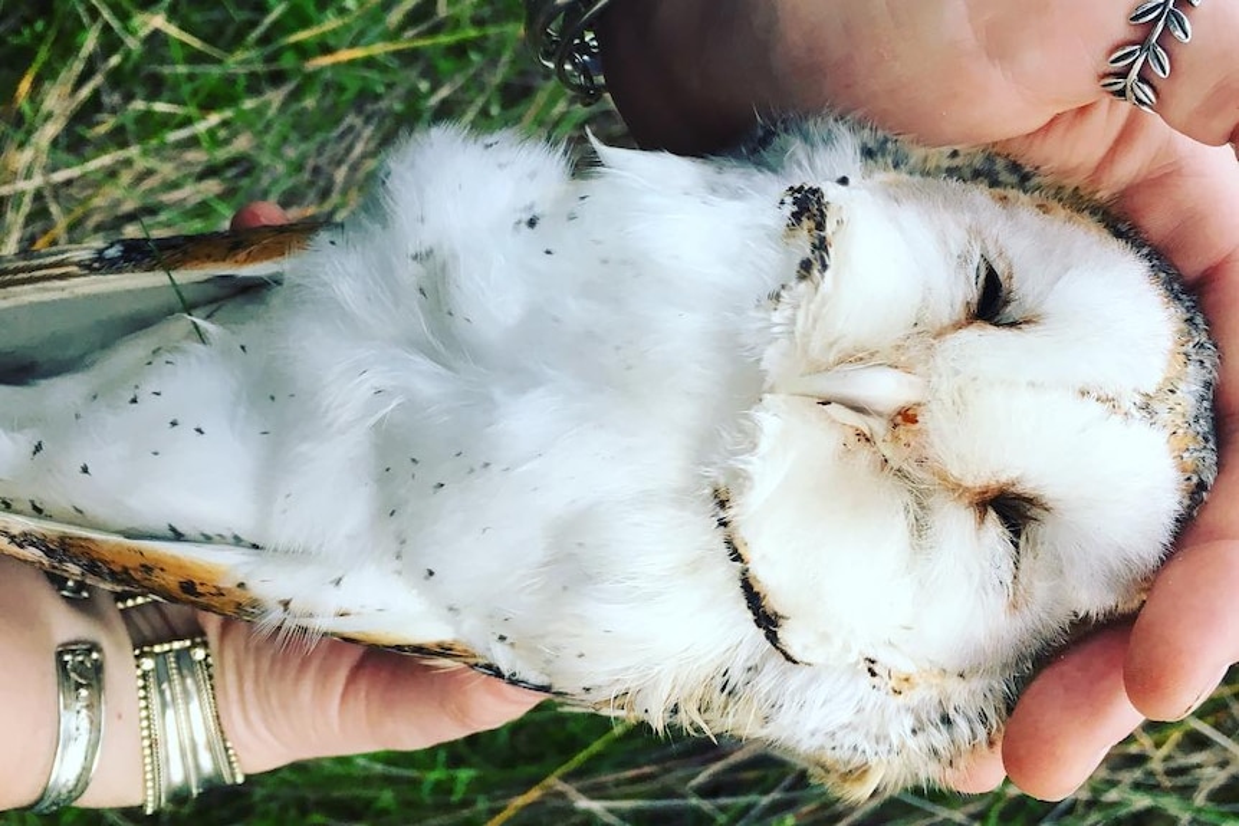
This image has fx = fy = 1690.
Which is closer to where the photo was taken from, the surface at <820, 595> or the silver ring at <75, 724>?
surface at <820, 595>
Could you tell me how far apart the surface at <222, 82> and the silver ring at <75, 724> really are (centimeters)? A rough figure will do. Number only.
13
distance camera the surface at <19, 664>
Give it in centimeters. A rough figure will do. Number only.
21
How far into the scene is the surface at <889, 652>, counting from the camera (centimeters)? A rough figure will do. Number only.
18
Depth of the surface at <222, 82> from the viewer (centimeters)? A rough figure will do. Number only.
31
